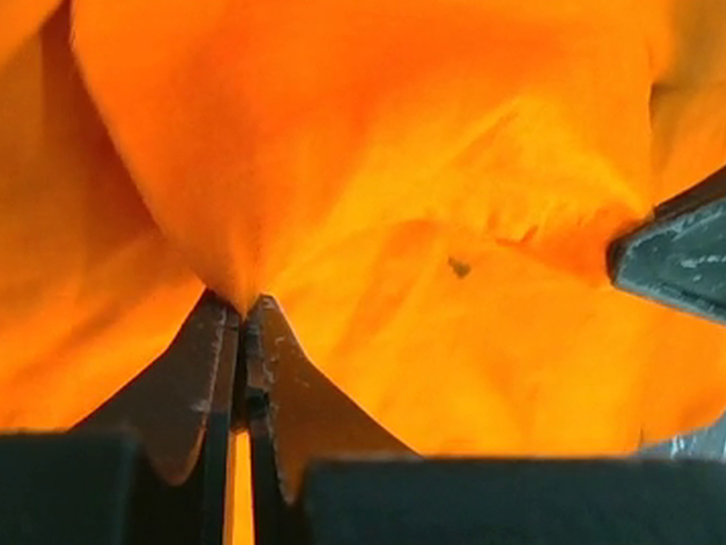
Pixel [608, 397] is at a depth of 38.9 centimeters.
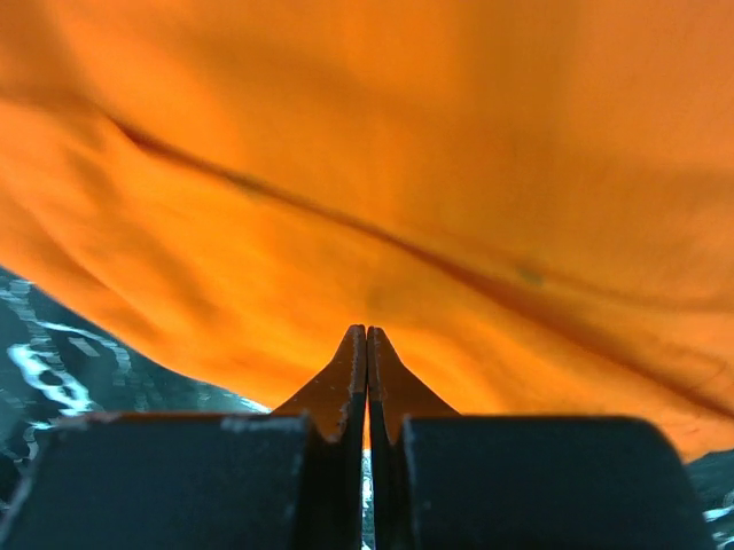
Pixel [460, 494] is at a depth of 3.0 centimeters.
